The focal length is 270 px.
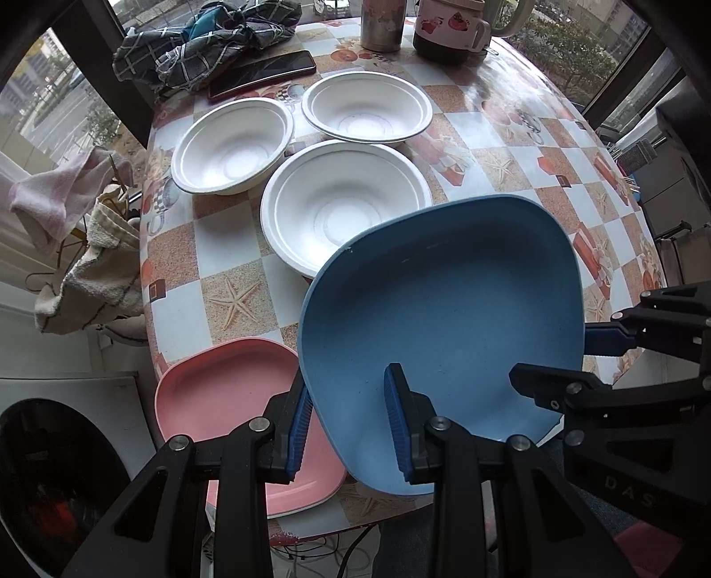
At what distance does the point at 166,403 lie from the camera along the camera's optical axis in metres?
0.168

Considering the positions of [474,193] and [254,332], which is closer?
[254,332]

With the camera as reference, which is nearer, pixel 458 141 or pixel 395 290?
pixel 395 290

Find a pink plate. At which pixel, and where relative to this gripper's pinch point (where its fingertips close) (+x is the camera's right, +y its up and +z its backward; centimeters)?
[213, 396], offset (-10.8, -4.0, -6.0)

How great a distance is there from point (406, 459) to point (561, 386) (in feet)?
0.263

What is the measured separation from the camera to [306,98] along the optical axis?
0.209 meters

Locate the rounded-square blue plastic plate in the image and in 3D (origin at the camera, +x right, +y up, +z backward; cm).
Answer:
(445, 320), at (4.6, -0.9, -12.6)

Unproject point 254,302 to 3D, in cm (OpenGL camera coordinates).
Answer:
(-7.9, 0.0, -22.0)

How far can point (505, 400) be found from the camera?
0.128 metres

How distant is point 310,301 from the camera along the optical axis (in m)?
0.099

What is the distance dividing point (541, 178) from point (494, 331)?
262mm

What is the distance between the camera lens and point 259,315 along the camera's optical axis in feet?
0.715

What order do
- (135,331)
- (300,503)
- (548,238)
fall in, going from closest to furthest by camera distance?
(548,238) → (300,503) → (135,331)

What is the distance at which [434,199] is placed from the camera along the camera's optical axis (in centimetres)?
23.8

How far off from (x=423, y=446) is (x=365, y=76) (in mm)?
329

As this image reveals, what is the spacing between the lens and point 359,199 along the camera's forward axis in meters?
0.237

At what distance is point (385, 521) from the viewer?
0.183 m

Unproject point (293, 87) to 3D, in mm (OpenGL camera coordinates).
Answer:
(-73, 280, -270)

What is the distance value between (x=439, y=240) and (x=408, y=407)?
7.3 centimetres
